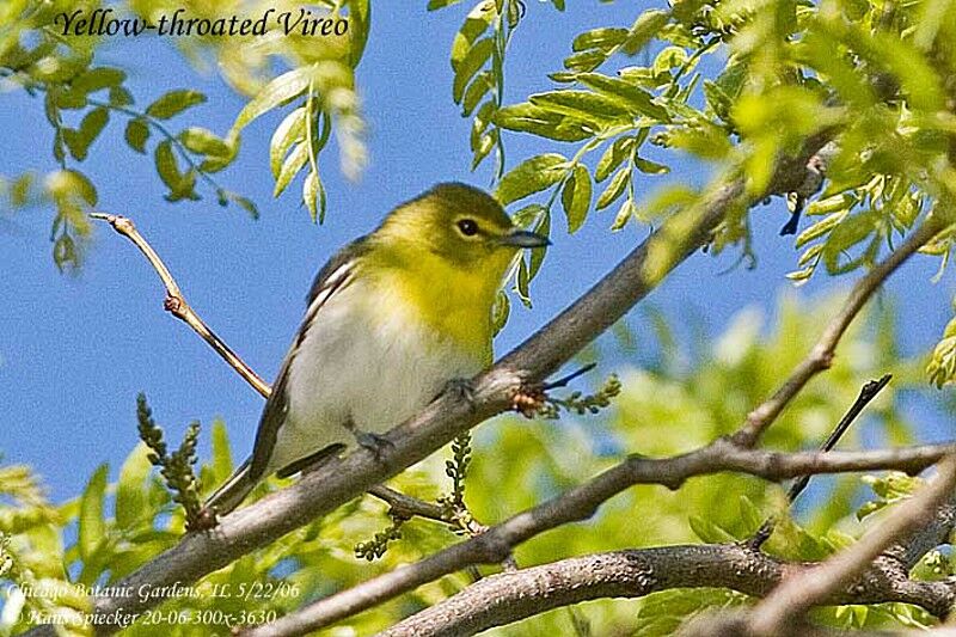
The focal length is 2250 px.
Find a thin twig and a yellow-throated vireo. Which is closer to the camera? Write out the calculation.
Thin twig: at (233, 360), depth ≈ 63.2 cm
Yellow-throated vireo: at (386, 331), depth ≈ 74.1 cm
Comparison: 63.2 < 74.1
Answer: thin twig
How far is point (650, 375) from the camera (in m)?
0.787
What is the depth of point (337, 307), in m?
0.758
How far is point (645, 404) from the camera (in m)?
0.774
